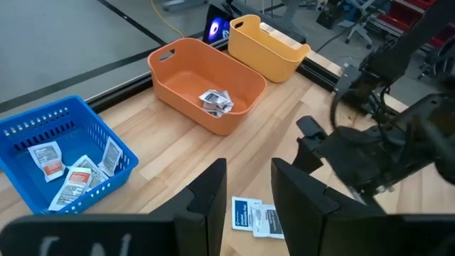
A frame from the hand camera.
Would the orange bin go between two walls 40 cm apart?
yes
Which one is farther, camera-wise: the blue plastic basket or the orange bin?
the orange bin
